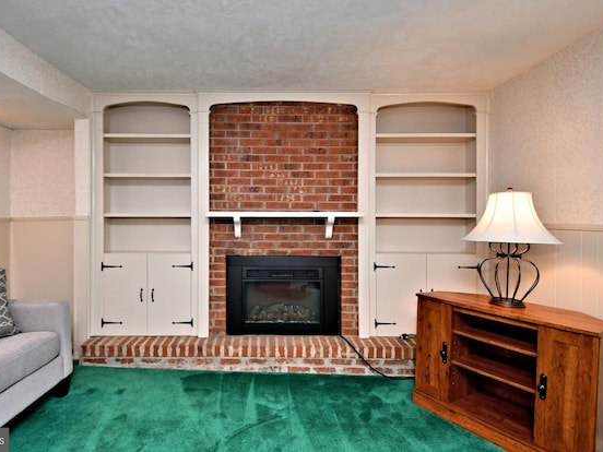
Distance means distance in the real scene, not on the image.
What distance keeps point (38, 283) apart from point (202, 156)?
186 cm

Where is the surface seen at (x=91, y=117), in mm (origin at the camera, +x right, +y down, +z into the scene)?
(-1739, -897, 2820)

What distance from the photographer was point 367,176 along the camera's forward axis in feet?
9.64

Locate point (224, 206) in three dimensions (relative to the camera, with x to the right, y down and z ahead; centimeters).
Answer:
(-67, -16, 299)

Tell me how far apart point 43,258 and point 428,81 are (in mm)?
3532

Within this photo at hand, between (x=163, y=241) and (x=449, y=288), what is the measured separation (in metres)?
2.53

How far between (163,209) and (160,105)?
3.06 feet

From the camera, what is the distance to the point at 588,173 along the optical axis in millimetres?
2083

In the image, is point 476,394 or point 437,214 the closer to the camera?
point 476,394

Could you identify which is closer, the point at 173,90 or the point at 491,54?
the point at 491,54

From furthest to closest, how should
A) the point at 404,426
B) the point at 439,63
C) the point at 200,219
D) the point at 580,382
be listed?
the point at 200,219 → the point at 439,63 → the point at 404,426 → the point at 580,382

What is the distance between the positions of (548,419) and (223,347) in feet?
6.69

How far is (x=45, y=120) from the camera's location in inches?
110

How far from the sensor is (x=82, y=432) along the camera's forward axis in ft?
6.14

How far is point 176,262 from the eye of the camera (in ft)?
9.51

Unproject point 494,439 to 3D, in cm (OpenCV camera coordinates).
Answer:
(103, 114, 194)

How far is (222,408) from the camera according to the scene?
217 cm

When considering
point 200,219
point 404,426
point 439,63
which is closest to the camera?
point 404,426

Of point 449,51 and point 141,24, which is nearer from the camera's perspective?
point 141,24

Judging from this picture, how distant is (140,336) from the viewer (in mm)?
2878

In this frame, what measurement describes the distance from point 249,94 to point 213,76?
366 millimetres

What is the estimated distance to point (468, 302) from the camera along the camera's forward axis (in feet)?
7.01

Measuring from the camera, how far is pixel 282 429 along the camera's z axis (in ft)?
6.48
